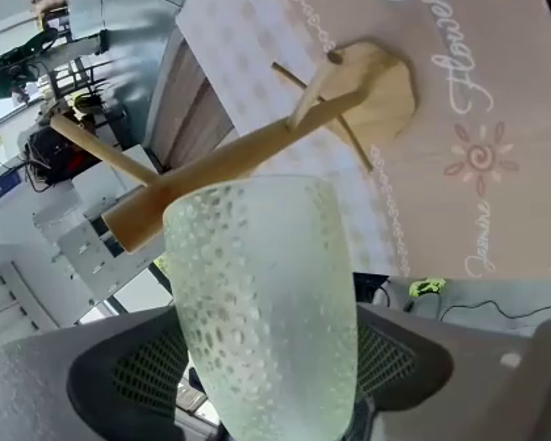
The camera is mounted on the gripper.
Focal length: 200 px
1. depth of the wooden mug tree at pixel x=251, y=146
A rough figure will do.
approximately 4 inches
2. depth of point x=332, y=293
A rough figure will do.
approximately 3 inches
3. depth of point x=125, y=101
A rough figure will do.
approximately 77 inches
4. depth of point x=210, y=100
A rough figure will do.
approximately 53 inches
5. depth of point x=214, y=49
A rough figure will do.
approximately 14 inches
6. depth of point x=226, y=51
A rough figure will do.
approximately 13 inches
